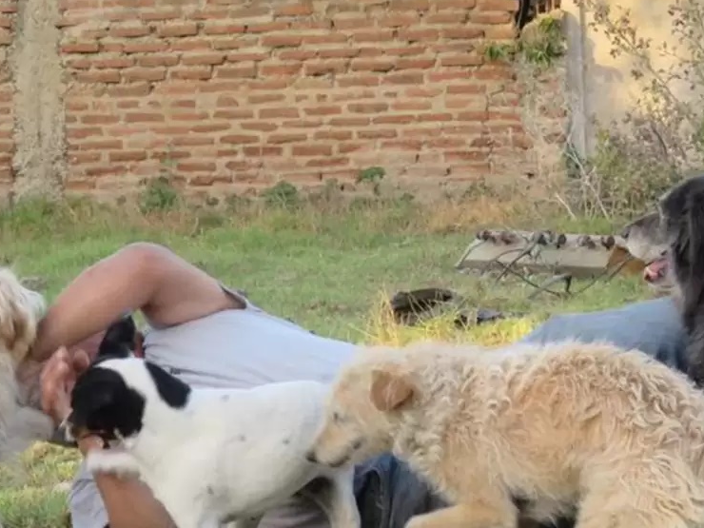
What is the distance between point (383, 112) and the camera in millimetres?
12980

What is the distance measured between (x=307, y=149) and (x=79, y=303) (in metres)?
8.52

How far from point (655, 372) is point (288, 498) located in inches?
47.9

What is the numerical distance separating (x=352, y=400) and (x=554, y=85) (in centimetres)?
905

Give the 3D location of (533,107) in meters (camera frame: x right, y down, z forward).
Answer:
(1.63, -1.41, 12.82)

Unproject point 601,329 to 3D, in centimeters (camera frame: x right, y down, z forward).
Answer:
(84, 22, 482)

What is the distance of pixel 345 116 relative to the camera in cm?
1303

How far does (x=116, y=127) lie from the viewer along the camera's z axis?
1318cm

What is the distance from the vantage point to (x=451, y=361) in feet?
13.7

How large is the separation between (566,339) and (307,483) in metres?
0.92

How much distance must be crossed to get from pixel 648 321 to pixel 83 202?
29.1 feet

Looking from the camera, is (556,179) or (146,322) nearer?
(146,322)

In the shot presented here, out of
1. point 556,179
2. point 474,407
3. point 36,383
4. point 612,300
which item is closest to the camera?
point 474,407

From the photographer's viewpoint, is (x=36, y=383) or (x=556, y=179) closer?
(x=36, y=383)

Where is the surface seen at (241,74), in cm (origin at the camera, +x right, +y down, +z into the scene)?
(-101, -173, 1307)

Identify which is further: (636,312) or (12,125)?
(12,125)

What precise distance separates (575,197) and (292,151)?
8.54ft

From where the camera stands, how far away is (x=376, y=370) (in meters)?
4.06

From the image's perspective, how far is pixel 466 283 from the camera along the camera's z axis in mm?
9602

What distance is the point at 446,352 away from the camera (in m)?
4.22

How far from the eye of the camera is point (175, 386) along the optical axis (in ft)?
13.8

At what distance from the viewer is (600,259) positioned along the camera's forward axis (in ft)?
30.2

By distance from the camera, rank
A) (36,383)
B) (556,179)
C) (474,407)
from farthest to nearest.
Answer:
(556,179) > (36,383) > (474,407)
